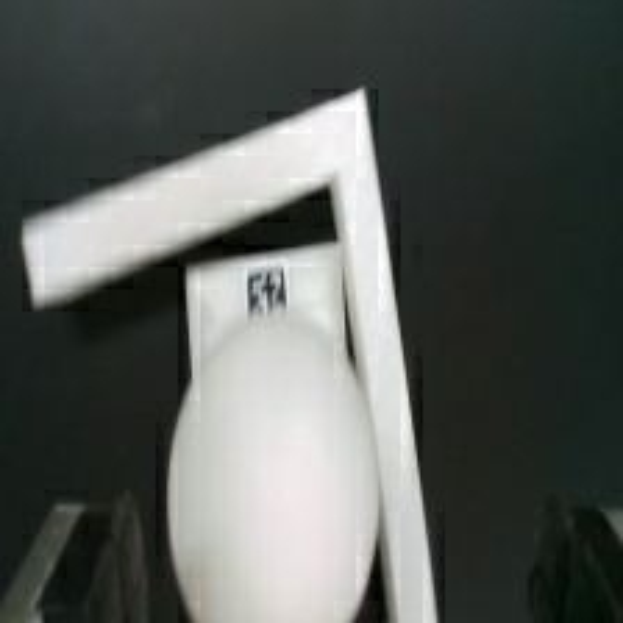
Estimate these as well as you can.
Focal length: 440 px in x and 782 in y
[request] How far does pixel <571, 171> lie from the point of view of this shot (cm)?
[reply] 26.6 cm
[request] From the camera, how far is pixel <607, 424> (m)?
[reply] 0.272 m
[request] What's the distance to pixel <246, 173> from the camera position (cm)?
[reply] 21.7 cm
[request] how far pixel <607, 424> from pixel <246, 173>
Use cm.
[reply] 23.5 cm
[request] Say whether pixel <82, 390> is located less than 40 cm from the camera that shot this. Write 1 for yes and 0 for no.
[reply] 1
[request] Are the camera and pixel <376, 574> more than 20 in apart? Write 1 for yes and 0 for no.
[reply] 0
